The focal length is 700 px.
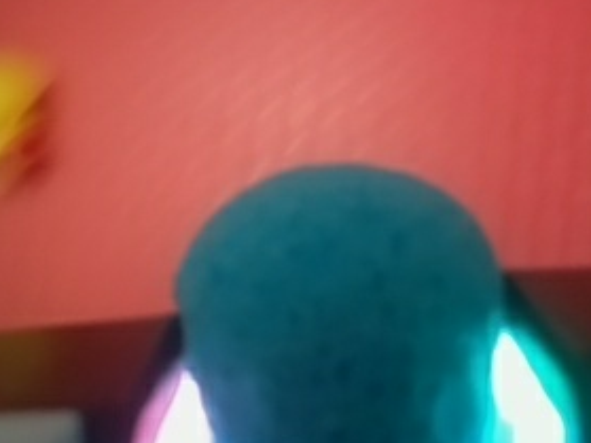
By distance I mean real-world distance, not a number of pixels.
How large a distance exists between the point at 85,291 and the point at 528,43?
0.140m

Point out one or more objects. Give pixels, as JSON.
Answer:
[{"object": "ball", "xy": [337, 365]}]

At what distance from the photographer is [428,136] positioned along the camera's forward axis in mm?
191

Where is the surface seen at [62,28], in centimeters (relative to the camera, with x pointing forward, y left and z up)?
(19.5, 6.6, 5.4)

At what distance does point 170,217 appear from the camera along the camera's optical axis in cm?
19.5

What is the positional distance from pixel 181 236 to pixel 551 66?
0.373 ft

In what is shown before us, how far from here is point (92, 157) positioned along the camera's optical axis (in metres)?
0.196

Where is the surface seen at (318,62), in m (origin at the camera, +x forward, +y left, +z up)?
(0.192, -0.006, 0.044)

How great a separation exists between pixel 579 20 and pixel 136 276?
0.470 ft

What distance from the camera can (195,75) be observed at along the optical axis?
0.194 meters

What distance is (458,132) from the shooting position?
0.626 feet

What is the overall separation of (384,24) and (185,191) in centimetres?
7.2

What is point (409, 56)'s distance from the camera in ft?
0.627

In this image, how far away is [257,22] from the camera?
193 mm

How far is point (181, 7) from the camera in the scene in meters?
0.194
